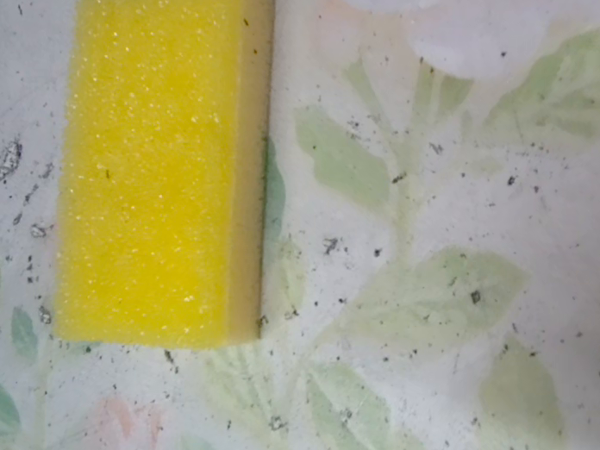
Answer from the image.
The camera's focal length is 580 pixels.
The spot at pixel <357, 406> sits 18.4 centimeters from the camera.
The spot at pixel <222, 87> sits 20.1 centimeters from the camera.
The spot at pixel <509, 50> sits 16.5 centimeters from the camera.
The spot at pixel <178, 421> sits 22.5 centimeters from the camera.
